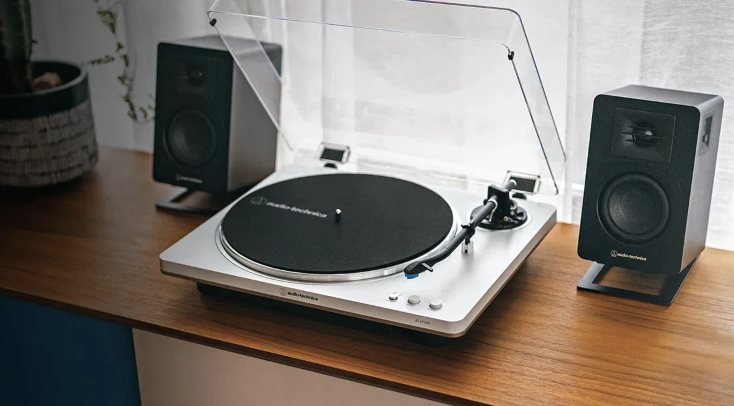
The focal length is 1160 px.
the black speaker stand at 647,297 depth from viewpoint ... 4.7 feet
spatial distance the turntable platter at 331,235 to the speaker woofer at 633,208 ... 1.2 feet
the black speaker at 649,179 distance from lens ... 4.6 feet
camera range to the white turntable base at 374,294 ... 4.4 feet
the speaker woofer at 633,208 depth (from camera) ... 4.7 feet
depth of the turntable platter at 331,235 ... 4.8 feet
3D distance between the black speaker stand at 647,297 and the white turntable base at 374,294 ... 1.2 feet
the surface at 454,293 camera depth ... 4.4 feet
